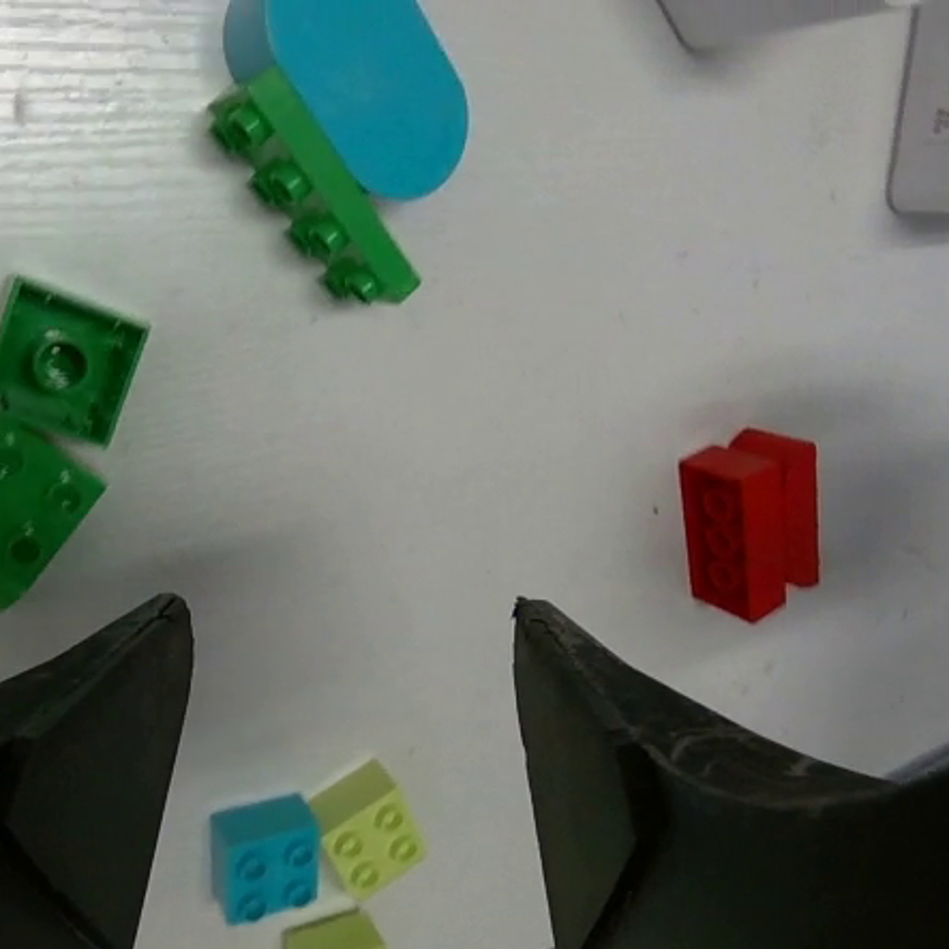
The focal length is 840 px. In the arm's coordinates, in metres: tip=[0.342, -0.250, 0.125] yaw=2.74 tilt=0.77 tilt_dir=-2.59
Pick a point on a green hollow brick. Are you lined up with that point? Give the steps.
Green hollow brick: pixel (264, 127)
Where the gripper would land if it went straight down: (177, 489)
Error right in the picture ≈ 0.017 m
Error up in the picture ≈ 0.092 m
Picture right, in the arm's axes = (cos(yaw), sin(yaw)) = (cos(2.74), sin(2.74)) = (-0.920, 0.391)
Picture up, in the arm's axes = (-sin(yaw), cos(yaw)) = (-0.391, -0.920)
Move = error right × picture right + error up × picture up = 0.017 × (-0.920, 0.391) + 0.092 × (-0.391, -0.920) = (-0.052, -0.078) m
New position = tip + move = (0.342, -0.250) + (-0.052, -0.078) = (0.290, -0.328) m
Length of the move = √((-0.052)² + (-0.078)²) = 0.094 m
Lined up (within 0.02 m)? 0.094 ≥ 0.02, so no
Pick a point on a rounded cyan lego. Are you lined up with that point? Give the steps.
Rounded cyan lego: pixel (365, 63)
Where the gripper would land if it went straight down: (177, 489)
Error right in the picture ≈ 0.042 m
Error up in the picture ≈ 0.107 m
Picture right, in the arm's axes = (cos(yaw), sin(yaw)) = (cos(2.74), sin(2.74)) = (-0.920, 0.391)
Picture up, in the arm's axes = (-sin(yaw), cos(yaw)) = (-0.391, -0.920)
Move = error right × picture right + error up × picture up = 0.042 × (-0.920, 0.391) + 0.107 × (-0.391, -0.920) = (-0.080, -0.082) m
New position = tip + move = (0.342, -0.250) + (-0.080, -0.082) = (0.262, -0.332) m
Length of the move = √((-0.080)² + (-0.082)²) = 0.115 m
Lined up (within 0.02 m)? 0.115 ≥ 0.02, so no
